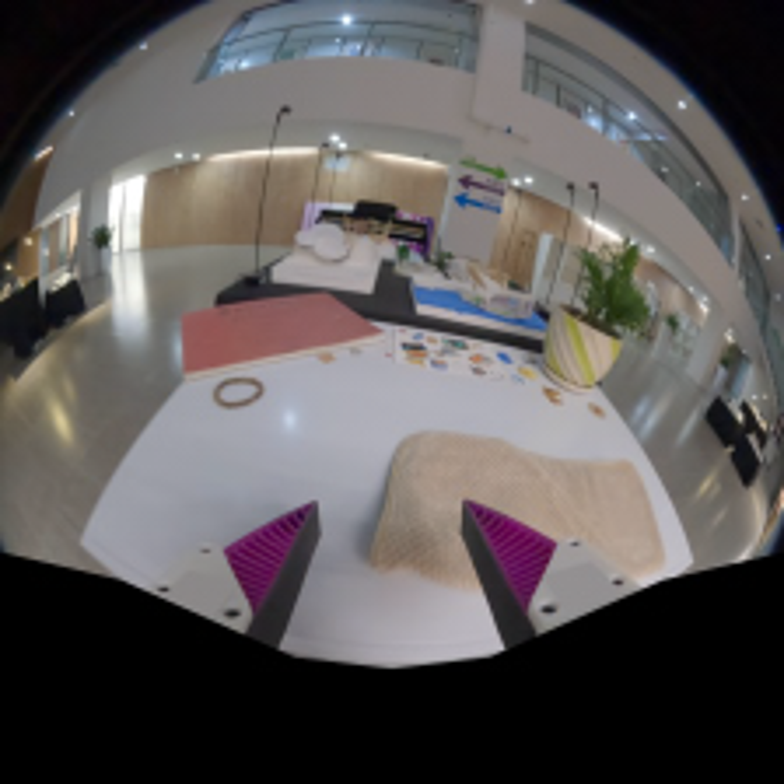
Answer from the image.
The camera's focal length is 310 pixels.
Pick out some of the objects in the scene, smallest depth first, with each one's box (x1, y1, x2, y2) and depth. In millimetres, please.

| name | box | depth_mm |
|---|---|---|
| beige cloth | [371, 434, 665, 588] | 294 |
| red book | [182, 294, 385, 378] | 481 |
| potted green plant | [542, 238, 651, 392] | 497 |
| sticker sheet | [396, 326, 542, 385] | 584 |

